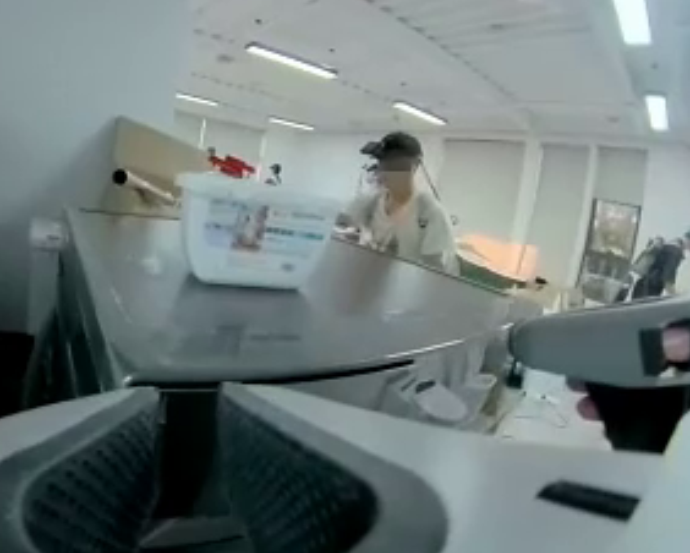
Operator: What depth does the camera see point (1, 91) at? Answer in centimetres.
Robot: about 79.9 centimetres
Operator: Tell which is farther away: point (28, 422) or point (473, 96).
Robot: point (473, 96)
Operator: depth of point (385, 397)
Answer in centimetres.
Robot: about 26.7 centimetres
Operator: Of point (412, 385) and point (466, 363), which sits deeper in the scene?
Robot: point (466, 363)
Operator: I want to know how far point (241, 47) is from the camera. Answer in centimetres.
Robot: about 341.4 centimetres
